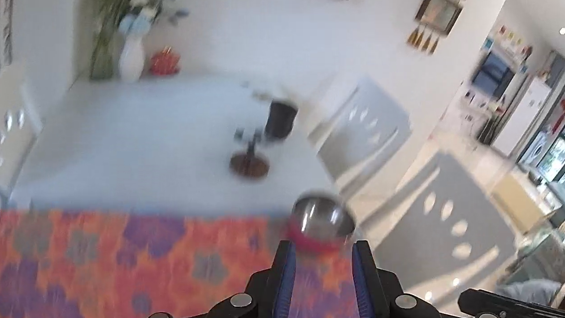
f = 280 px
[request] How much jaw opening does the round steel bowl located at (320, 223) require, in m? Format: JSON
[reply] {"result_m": 0.119}
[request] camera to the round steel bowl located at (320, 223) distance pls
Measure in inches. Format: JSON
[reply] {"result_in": 20.2}
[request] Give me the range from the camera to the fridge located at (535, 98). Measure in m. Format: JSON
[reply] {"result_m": 3.795}
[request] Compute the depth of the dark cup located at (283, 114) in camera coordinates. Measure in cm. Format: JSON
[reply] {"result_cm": 69.1}
